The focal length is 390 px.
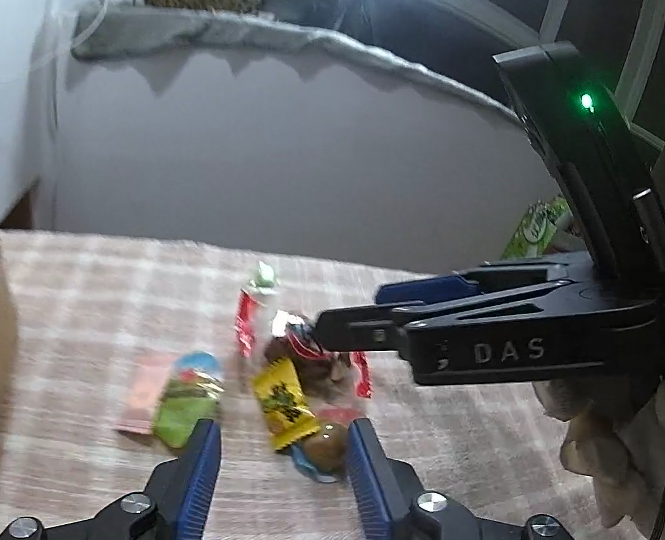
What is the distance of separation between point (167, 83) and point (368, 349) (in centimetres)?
61.5

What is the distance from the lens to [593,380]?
11.9cm

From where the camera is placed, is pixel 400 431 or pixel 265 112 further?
pixel 265 112

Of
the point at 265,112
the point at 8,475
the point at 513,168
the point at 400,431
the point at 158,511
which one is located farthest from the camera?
the point at 513,168

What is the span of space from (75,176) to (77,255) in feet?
1.609

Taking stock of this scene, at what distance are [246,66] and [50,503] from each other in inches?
25.91

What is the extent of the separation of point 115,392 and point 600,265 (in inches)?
8.94

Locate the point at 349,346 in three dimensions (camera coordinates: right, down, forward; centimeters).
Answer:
(0.8, 3.3, 16.5)

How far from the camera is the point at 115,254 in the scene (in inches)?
10.38

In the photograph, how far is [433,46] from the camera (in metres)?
1.321

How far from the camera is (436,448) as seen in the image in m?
0.216

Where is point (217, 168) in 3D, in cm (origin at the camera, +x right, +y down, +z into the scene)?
(-20.7, -19.3, 68.5)

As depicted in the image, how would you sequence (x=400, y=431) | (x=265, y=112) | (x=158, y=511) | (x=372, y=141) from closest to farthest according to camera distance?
(x=158, y=511) < (x=400, y=431) < (x=265, y=112) < (x=372, y=141)

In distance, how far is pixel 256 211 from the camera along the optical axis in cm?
75.5

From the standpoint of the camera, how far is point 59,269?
0.231 m

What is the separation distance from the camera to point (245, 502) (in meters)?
0.153

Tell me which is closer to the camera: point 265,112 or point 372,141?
point 265,112

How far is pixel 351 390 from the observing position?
0.732 feet

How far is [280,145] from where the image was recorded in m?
0.692

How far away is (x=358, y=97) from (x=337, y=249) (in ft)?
1.098

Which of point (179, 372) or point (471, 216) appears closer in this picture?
point (179, 372)

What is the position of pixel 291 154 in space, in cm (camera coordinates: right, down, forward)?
(-7.1, -21.8, 70.7)

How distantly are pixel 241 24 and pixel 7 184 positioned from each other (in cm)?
45.8
